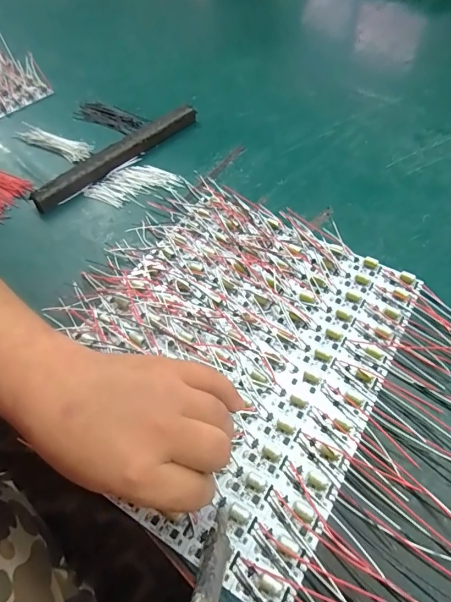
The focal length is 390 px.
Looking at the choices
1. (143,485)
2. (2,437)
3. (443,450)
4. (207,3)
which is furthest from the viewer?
(207,3)

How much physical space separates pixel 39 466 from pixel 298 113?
21.26 inches

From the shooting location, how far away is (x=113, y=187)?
45.3cm

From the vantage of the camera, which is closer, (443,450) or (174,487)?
(174,487)

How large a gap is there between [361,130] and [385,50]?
249mm

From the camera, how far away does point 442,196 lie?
0.43 meters

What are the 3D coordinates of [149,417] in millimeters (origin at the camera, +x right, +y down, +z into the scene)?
(-40, 61, 205)

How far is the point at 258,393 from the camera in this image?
30.5 cm

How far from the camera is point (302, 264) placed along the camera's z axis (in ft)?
1.24

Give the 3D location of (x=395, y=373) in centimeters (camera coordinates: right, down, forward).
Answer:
(13.6, 5.8, 31.3)

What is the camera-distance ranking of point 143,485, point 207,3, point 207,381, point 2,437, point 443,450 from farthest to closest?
point 207,3 > point 2,437 > point 443,450 > point 207,381 > point 143,485

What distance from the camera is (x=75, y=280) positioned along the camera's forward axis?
1.215 feet

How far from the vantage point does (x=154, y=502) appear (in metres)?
0.20

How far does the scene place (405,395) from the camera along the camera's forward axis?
0.30 metres

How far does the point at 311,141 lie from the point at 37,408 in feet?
1.45

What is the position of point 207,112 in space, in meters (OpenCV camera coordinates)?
(-0.026, -0.263, 0.546)

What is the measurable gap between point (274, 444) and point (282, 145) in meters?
0.37

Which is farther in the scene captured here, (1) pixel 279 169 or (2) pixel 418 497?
(1) pixel 279 169

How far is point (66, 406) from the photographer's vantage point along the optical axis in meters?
0.21

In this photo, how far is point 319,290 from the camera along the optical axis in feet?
1.18

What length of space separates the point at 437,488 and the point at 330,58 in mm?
641

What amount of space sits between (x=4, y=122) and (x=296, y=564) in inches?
24.44

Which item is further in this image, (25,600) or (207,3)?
(207,3)
